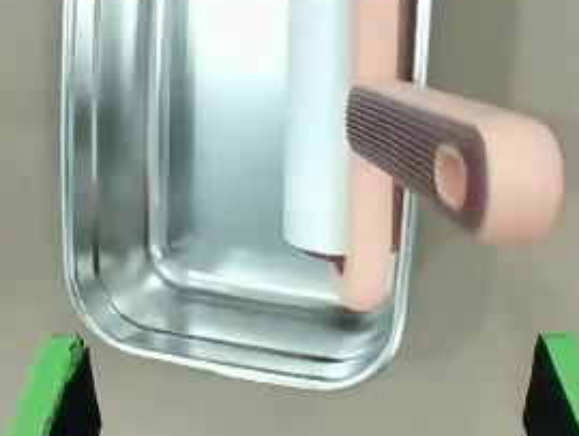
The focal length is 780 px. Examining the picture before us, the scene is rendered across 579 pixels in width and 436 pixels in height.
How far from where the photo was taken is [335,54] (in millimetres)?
243

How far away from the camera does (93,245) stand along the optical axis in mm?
294

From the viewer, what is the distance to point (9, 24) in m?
0.334

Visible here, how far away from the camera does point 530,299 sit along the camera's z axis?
29.4 centimetres

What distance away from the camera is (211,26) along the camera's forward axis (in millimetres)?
305

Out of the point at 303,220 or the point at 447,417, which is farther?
the point at 447,417

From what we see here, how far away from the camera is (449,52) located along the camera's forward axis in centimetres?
28.2

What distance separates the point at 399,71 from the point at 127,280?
140mm

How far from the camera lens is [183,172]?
0.322 m

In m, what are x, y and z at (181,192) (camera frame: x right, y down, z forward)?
(-0.045, -0.010, 0.324)

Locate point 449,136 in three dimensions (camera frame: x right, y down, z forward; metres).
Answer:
(0.030, -0.015, 0.145)

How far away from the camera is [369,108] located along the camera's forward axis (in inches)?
8.34

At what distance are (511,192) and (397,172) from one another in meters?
0.054

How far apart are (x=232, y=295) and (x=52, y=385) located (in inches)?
7.81

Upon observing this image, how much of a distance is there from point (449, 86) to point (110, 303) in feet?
0.502

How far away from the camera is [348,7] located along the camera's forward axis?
238 millimetres

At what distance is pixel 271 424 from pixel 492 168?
9.29 inches

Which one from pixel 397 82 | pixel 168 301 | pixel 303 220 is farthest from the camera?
pixel 168 301

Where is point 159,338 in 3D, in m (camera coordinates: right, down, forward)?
(-0.048, 0.045, 0.287)

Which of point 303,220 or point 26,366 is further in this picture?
point 26,366

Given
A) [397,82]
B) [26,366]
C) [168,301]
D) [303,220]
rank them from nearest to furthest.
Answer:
[397,82] < [303,220] < [168,301] < [26,366]

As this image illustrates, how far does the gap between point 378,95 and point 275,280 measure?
5.19 inches

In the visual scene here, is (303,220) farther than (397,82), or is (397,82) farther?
(303,220)
